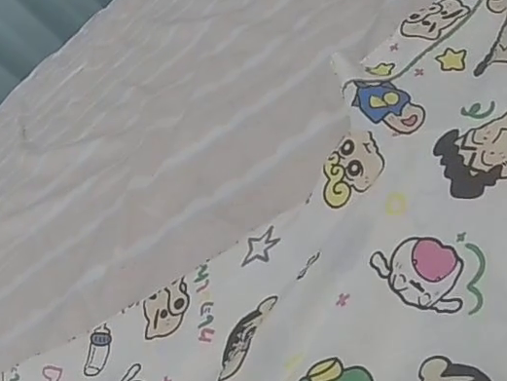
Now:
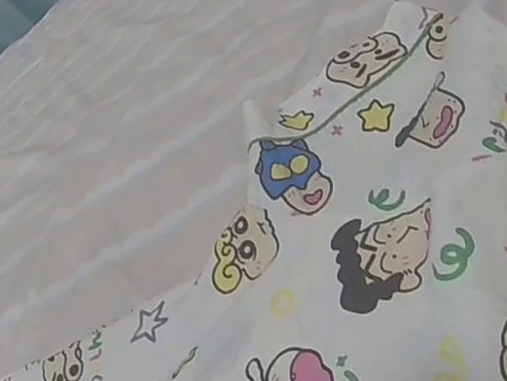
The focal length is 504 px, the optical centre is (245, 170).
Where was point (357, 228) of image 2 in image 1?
[456, 136]
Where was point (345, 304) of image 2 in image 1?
[456, 194]
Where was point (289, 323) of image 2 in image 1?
[404, 218]
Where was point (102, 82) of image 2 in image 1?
[161, 72]
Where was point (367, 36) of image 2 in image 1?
[432, 2]
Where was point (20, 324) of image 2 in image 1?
[106, 281]
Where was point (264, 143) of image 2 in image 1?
[358, 83]
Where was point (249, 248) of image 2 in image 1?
[356, 167]
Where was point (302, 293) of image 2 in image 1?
[412, 194]
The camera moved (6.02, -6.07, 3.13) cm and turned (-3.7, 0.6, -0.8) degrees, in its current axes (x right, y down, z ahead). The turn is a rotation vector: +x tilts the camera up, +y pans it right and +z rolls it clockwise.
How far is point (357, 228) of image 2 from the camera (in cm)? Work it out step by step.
Same point in image 1: (456, 136)
Lens distortion: too large to triangulate
Depth ≈ 23.0 cm
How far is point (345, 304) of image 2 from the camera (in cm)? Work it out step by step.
Same point in image 1: (456, 194)
Lens distortion: too large to triangulate
Depth ≈ 21.4 cm
